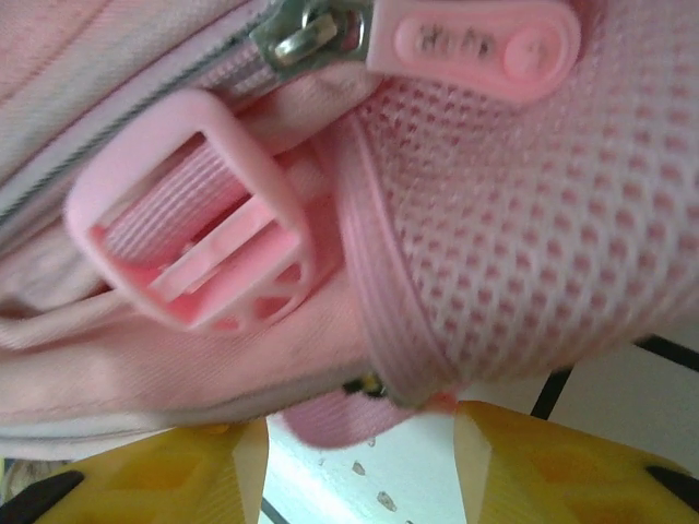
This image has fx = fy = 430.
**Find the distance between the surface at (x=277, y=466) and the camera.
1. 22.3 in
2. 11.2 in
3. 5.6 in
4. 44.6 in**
3

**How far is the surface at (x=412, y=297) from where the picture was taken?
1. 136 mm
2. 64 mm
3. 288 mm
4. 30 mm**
2

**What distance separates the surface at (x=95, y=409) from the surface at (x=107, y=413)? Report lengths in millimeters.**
2 mm

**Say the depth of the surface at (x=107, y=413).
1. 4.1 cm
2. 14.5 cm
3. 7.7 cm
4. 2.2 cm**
3

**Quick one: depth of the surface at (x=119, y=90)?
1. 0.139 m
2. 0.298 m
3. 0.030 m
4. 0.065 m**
4

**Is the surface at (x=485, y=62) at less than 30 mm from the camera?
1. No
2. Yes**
1

